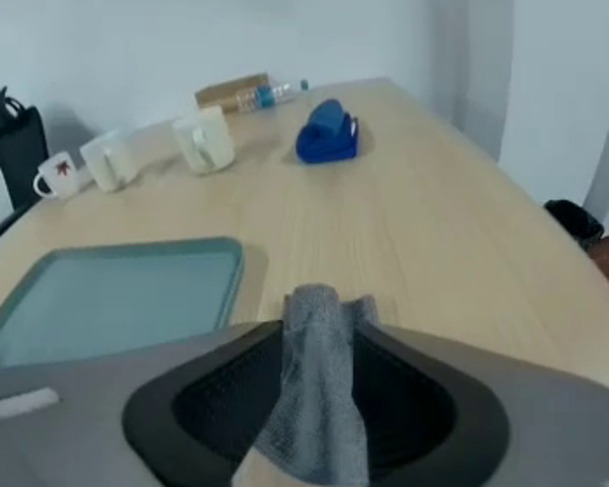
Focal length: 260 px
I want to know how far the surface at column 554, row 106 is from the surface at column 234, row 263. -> ~37.8 inches.
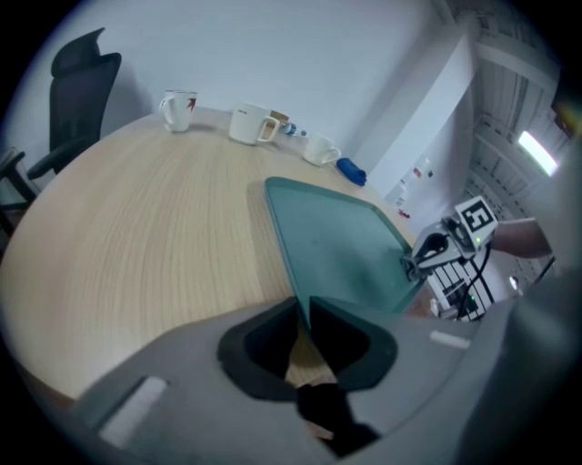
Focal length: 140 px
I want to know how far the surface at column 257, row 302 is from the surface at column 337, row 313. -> ~2.3 inches.
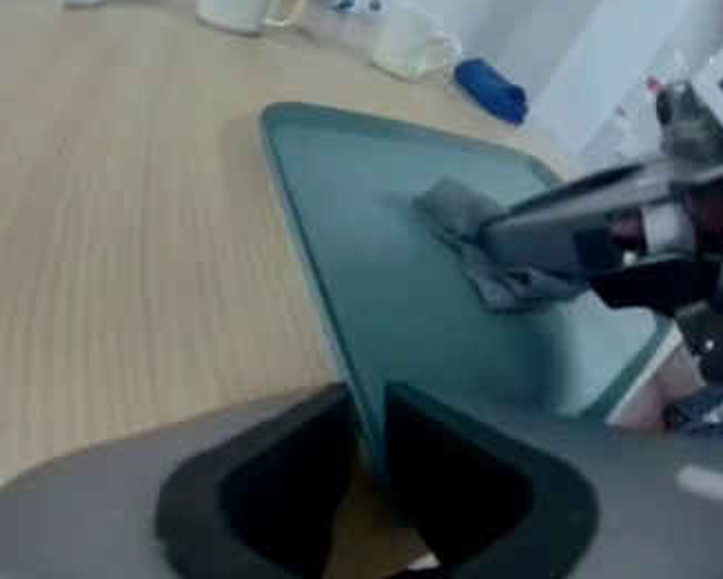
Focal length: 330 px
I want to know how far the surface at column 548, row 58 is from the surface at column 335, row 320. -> ~46.4 inches.
